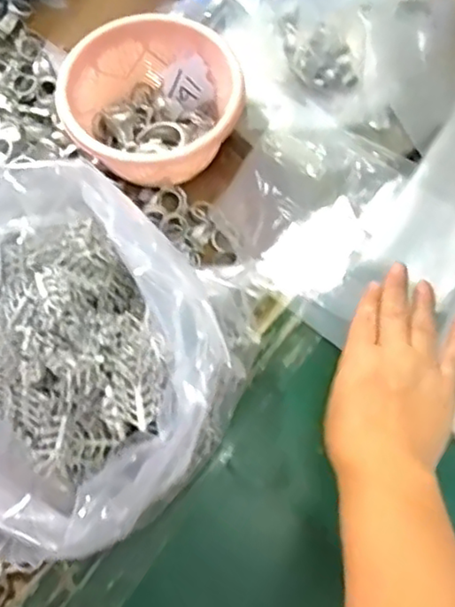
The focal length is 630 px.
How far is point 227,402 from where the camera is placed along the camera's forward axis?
446 millimetres

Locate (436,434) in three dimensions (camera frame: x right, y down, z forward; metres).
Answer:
(0.125, 0.077, 0.391)

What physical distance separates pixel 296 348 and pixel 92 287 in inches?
6.98

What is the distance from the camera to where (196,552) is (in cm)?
45.3

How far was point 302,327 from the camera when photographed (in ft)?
1.641

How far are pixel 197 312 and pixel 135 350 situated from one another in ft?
0.169

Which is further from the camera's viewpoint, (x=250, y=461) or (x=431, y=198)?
(x=431, y=198)

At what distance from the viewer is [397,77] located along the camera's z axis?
542mm

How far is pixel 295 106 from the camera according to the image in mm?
547

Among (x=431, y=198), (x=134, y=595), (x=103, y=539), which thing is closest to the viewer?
(x=103, y=539)

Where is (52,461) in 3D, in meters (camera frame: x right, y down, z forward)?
(-0.102, 0.091, 0.379)

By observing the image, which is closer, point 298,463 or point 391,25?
point 298,463

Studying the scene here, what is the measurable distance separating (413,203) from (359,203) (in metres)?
0.044

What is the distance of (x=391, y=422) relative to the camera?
390 mm

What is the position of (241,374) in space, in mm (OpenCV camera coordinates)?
(10, 49, 454)

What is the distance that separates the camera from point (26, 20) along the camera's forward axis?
0.631 metres

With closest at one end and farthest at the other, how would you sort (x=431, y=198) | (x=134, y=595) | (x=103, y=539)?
(x=103, y=539)
(x=134, y=595)
(x=431, y=198)

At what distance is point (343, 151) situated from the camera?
0.536 meters

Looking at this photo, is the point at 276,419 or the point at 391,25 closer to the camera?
the point at 276,419

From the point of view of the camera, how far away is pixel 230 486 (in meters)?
0.467

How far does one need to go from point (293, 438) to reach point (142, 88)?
1.098 feet

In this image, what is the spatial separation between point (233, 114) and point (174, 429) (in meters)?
0.269

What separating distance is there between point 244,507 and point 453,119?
0.373 meters
